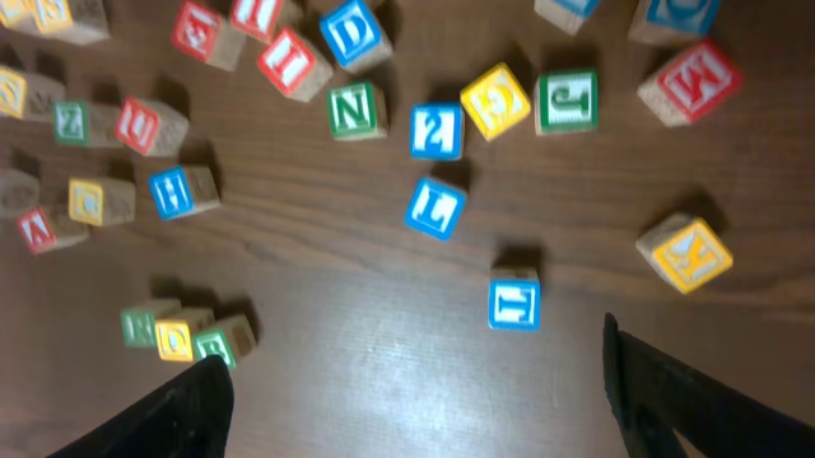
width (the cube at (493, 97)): 3cm
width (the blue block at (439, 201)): 3cm
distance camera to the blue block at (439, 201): 25cm
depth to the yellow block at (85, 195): 31cm
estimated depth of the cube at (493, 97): 23cm
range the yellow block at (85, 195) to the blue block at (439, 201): 26cm
